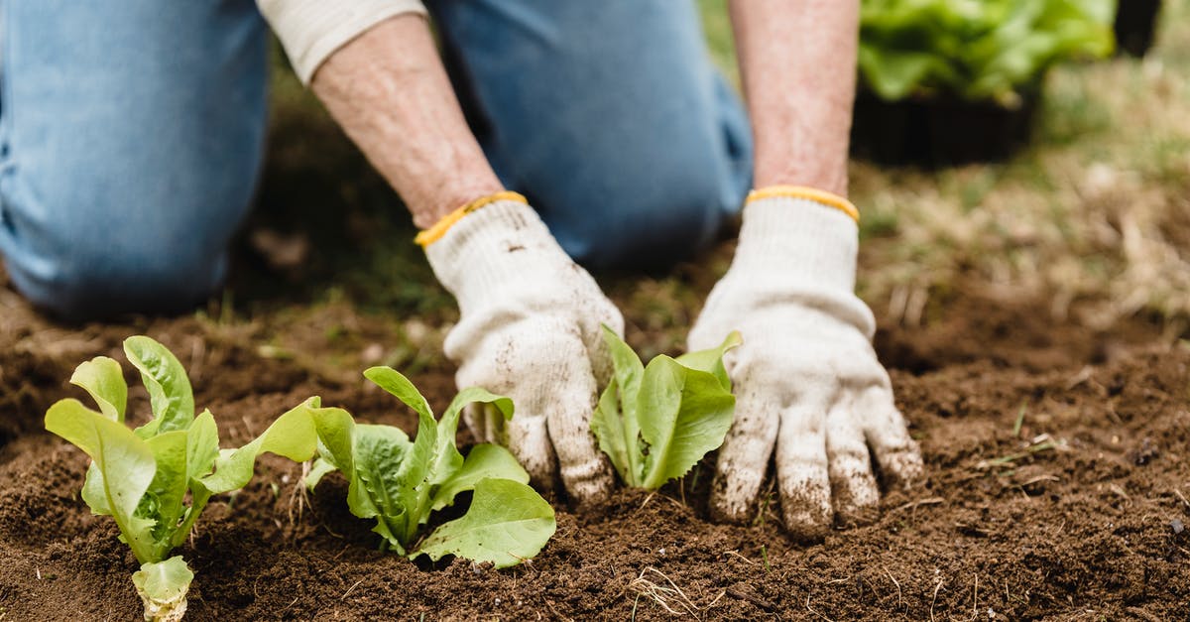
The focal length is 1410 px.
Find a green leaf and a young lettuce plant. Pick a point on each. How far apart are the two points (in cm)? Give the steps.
Green leaf: at (111, 467), depth ≈ 70.8 cm
Young lettuce plant: at (160, 462), depth ≈ 72.9 cm
Difference in the image plane ≈ 1.8 cm
Depth difference = 72.9 − 70.8 = 2.1 cm
Total distance = √(difference in the image plane² + depth difference²) = √(1.8² + 2.1²) = 2.8 cm
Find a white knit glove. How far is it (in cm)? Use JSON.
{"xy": [801, 371], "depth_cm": 83.7}
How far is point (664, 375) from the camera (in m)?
0.795
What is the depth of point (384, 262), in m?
1.237
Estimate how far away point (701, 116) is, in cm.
123.2
